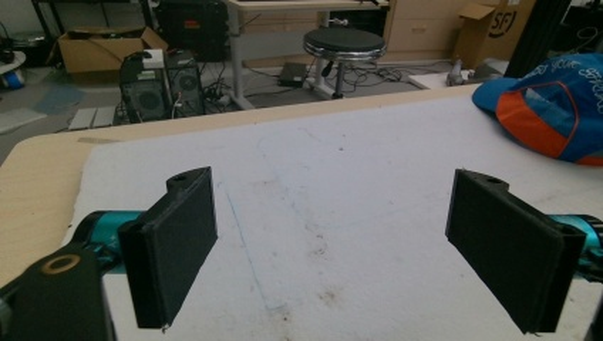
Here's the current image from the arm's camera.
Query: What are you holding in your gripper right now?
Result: Nothing, it's empty.
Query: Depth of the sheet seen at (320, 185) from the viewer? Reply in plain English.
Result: 31.3 cm, roughly.
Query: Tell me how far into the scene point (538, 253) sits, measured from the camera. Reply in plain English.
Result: That's 6.6 cm.
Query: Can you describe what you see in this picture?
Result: My open black gripper jaws are above a smudged white surface on a table, with a blue and orange cap at the right and a stool, cardboard boxes, cables and electronic equipment in the room behind.
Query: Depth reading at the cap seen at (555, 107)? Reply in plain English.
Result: About 36.8 cm from the camera.
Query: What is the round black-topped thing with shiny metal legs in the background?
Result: It is a stool with a round black seat.
